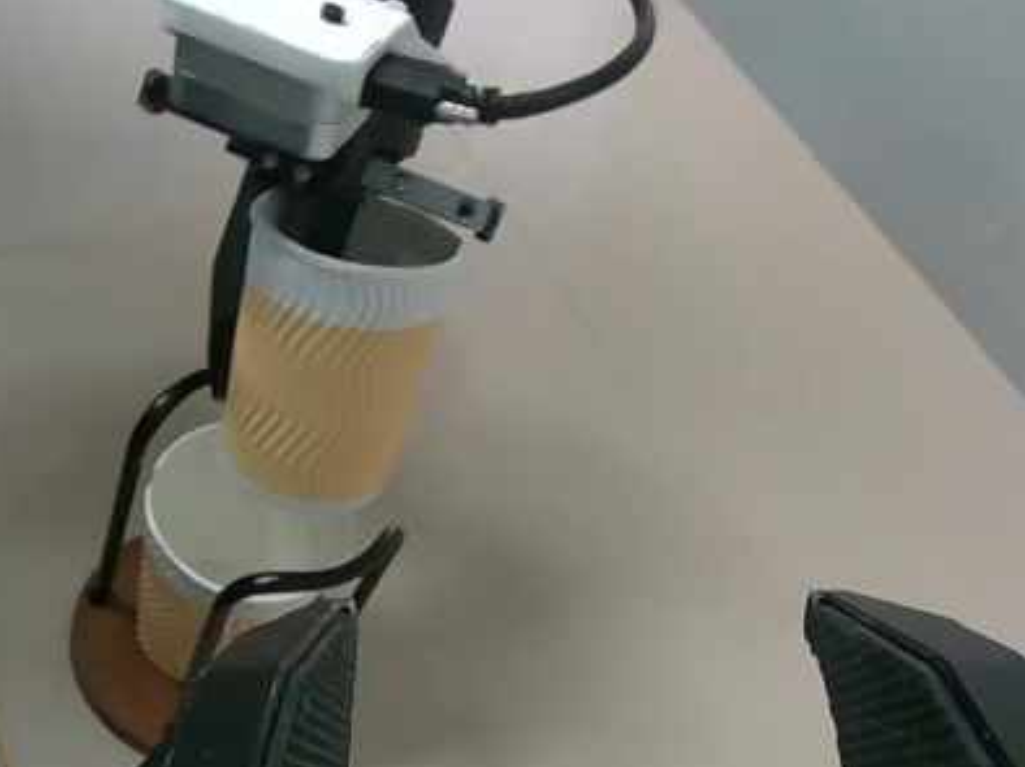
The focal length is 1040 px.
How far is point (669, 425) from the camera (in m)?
0.614
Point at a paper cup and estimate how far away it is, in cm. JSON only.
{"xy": [334, 349], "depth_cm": 29.6}
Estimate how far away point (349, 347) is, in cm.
29.6
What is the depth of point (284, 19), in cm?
24.4
